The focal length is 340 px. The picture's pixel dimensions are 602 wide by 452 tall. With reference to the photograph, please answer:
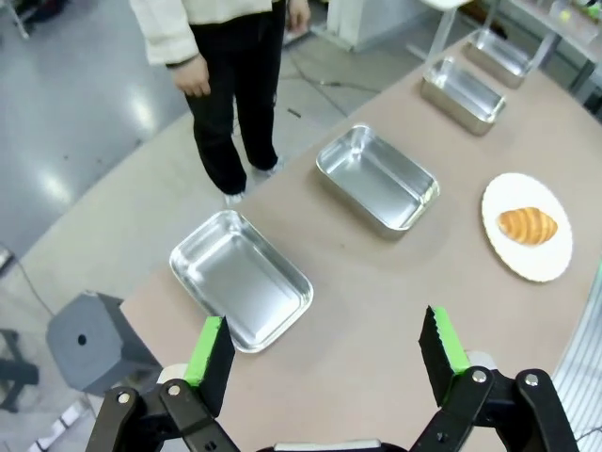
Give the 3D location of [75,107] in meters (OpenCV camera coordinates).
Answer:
(-1.529, -0.836, 1.859)

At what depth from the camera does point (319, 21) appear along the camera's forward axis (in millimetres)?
2241

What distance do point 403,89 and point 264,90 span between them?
0.59m

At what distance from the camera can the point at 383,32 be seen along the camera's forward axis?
2135 mm

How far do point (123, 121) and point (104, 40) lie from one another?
1.15m

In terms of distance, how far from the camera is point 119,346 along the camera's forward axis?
0.84 m

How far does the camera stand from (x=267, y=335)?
0.46m

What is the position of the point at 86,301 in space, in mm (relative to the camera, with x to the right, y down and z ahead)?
(-673, 221, 908)

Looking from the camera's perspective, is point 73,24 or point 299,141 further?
point 73,24

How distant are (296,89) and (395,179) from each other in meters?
1.54

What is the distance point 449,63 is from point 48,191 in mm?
2033

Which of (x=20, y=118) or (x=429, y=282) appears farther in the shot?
(x=20, y=118)

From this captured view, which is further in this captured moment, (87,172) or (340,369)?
(87,172)

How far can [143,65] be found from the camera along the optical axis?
6.584 feet

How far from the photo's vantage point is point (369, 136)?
560 mm

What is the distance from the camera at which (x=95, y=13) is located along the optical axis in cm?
242.5

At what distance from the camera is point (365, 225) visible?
1.771 ft

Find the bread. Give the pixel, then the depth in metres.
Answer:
[527, 225], 0.510 metres
